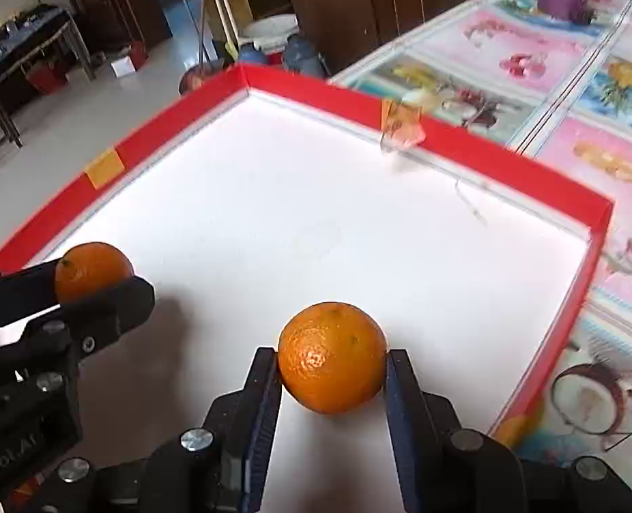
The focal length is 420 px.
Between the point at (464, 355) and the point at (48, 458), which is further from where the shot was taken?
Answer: The point at (464, 355)
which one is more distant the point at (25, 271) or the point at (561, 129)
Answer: The point at (561, 129)
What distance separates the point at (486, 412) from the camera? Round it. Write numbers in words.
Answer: Fourteen centimetres
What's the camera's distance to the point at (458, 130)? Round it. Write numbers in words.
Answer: Nineteen centimetres
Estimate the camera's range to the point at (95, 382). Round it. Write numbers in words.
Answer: Seventeen centimetres
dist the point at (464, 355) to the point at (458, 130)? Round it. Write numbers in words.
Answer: Eleven centimetres
